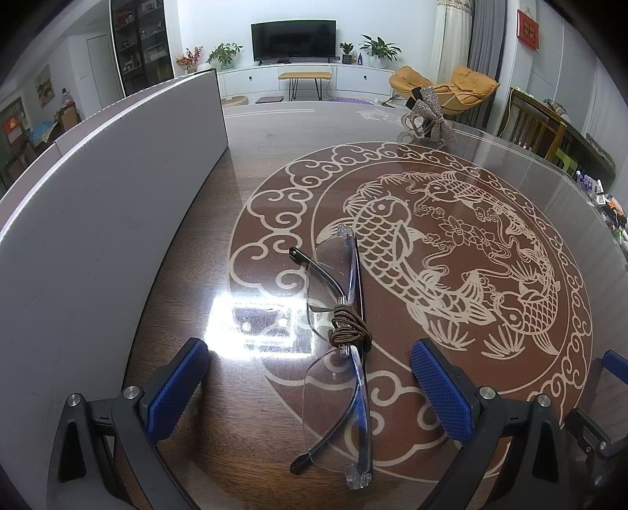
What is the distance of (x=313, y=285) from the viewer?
142mm

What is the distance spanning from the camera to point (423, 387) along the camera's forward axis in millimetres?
93

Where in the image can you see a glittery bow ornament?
[428, 114]

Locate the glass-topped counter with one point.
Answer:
(484, 149)

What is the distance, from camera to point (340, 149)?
24.5cm

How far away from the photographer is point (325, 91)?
2034 millimetres

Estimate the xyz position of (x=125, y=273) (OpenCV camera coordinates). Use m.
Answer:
(-0.106, 0.001, 0.111)

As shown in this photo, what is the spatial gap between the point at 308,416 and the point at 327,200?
0.154 meters

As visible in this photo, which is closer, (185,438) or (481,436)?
(481,436)

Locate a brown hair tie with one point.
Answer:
[350, 328]

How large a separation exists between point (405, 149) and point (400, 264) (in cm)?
18.9

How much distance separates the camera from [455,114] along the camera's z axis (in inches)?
53.65

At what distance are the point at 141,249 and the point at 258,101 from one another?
8.452ft

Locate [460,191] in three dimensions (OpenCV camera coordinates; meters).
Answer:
(0.158, -0.084, 0.206)

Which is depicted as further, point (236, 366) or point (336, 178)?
point (336, 178)

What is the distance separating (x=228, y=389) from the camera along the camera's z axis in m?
0.107

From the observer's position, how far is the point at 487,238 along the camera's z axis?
168 millimetres

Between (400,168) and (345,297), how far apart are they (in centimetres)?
16.8

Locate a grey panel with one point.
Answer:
(102,212)

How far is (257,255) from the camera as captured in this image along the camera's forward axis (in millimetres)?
156

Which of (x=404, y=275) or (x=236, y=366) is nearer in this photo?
(x=236, y=366)
